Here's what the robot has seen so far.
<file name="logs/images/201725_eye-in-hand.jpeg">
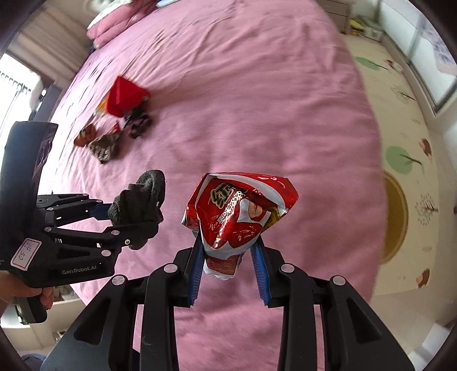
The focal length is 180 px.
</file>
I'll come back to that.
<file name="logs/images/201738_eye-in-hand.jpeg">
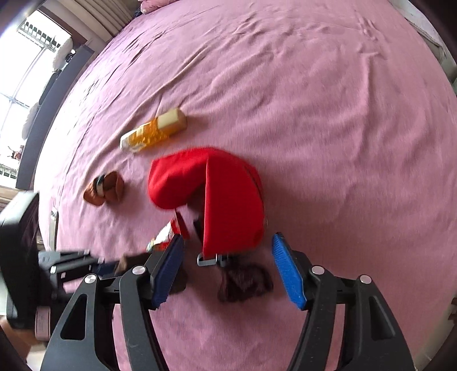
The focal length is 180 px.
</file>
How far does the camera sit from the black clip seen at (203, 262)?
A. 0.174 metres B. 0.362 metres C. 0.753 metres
A
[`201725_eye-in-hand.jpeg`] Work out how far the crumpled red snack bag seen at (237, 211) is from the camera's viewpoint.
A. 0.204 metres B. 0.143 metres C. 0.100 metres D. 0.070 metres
C
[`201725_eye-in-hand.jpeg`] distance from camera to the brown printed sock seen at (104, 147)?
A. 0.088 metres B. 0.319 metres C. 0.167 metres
B
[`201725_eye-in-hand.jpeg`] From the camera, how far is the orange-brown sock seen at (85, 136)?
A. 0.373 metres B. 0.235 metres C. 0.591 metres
A
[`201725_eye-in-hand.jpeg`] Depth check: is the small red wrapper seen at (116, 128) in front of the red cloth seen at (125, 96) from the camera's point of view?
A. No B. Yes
A
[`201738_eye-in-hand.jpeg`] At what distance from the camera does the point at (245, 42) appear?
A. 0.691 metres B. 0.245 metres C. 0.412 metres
B
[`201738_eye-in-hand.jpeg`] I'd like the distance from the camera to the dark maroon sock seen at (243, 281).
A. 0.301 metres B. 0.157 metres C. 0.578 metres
B
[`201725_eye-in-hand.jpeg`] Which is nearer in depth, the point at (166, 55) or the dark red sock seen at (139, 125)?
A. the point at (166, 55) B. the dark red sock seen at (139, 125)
B
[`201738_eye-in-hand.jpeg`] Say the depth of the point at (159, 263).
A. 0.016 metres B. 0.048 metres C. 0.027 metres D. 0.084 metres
D
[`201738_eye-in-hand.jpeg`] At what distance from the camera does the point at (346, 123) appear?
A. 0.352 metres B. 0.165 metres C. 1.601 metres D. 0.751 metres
B
